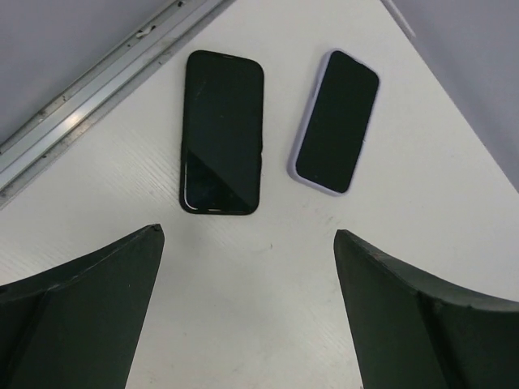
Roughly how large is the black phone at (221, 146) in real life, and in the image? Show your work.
Physical size ≈ 14.8 cm
Edge pixels: (218, 213), (226, 55)
Size in pixels = √((226 - 218)² + (213 - 55)²) = 158 px
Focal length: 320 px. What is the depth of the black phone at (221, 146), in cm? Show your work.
Depth = focal length × physical size / size in pixels = 320 × 14.8 / 158 = 30.0 cm
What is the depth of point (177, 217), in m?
0.290
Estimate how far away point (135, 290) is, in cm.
12.1
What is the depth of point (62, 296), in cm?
7.6
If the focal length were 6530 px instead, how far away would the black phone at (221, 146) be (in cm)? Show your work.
Depth = focal length × physical size / size in pixels = 6530 × 14.8 / 158 = 611.7 cm
